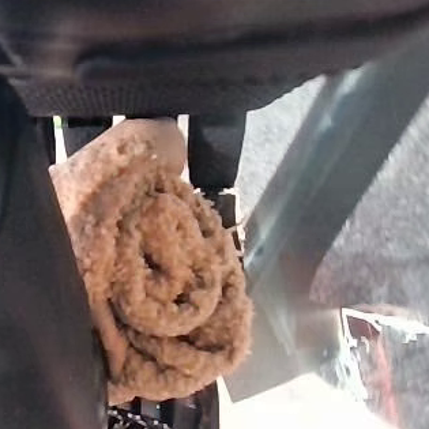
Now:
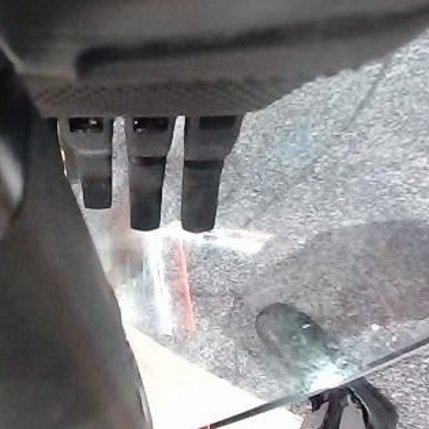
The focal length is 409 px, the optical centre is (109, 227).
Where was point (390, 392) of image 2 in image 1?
out of view
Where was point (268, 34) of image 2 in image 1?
on the gripper
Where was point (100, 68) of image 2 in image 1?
on the gripper
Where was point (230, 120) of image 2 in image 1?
on the gripper
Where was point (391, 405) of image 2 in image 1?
out of view
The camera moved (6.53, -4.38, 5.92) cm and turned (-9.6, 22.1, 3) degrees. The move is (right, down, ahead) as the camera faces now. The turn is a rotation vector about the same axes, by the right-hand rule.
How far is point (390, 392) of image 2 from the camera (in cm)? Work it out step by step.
Same point in image 1: out of view, so can't triangulate
Depth ≈ 57.8 cm
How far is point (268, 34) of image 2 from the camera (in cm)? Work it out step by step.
Same point in image 1: it moves with the camera, so can't triangulate
Depth ≈ 5.5 cm
